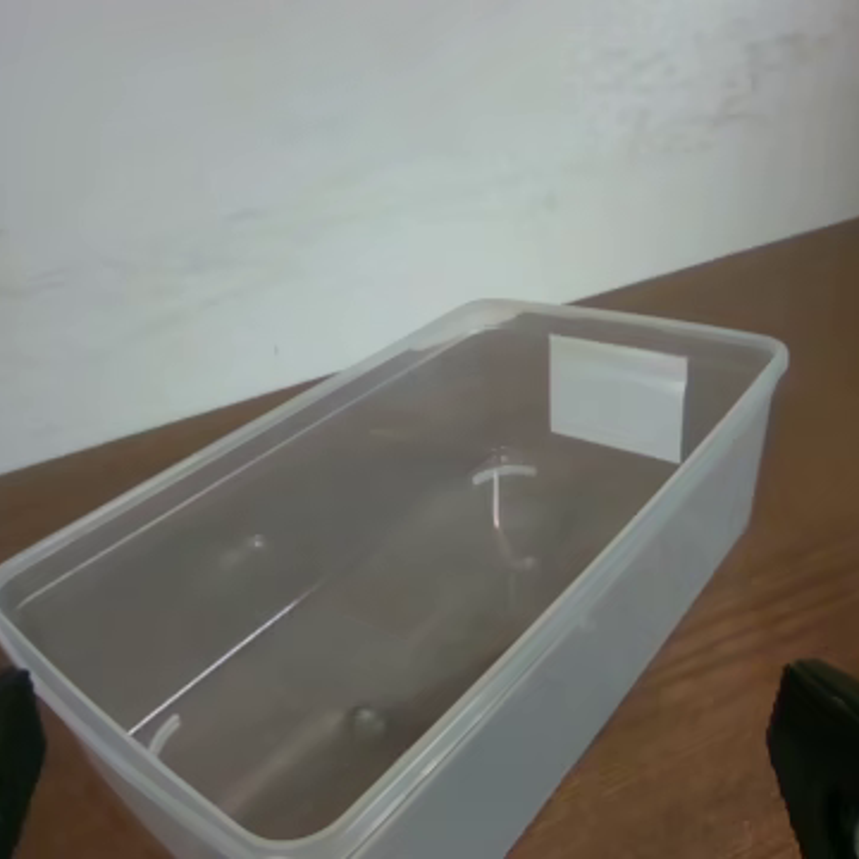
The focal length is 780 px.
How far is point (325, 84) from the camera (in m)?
0.57
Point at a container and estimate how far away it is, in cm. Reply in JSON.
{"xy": [337, 633], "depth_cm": 37.7}
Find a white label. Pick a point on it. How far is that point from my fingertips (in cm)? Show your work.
Where the fingertips would meet: pixel (403, 706), depth ≈ 9.5 cm
White label: pixel (616, 382), depth ≈ 42.3 cm
Ahead = object depth - fingertip depth = 42.3 - 9.5 = 32.8 cm
Right of the fingertips ≈ 11.3 cm
Down from the fingertips ≈ -6.0 cm
Distance = √(ahead² + right² + down²) = √(32.8² + 11.3² + (-6.0)²) = 35.2 cm
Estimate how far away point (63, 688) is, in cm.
22.9
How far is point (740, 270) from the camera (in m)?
0.74
